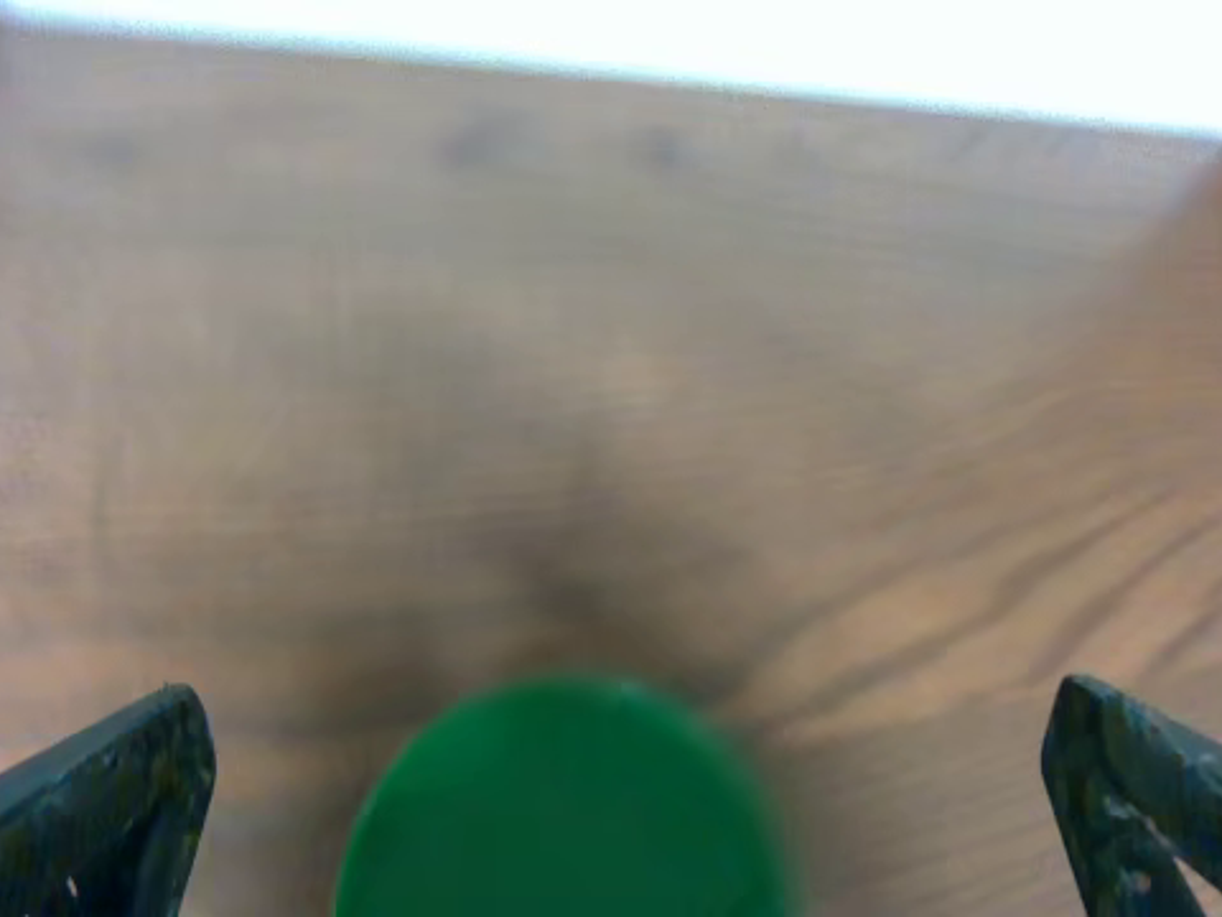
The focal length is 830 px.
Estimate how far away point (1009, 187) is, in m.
0.45
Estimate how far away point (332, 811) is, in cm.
18.8
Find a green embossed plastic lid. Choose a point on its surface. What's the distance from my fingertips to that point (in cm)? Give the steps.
Where the fingertips would meet: at (612, 758), depth ≈ 9.5 cm
Green embossed plastic lid: at (566, 803), depth ≈ 12.1 cm
Ahead = object depth − fingertip depth = 12.1 − 9.5 = 2.6 cm
Right of the fingertips ≈ -0.7 cm
Down from the fingertips ≈ 1.6 cm
Straight-line distance = √(ahead² + right² + down²) = √(2.6² + (-0.7)² + 1.6²) = 3.1 cm
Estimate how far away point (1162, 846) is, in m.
0.08
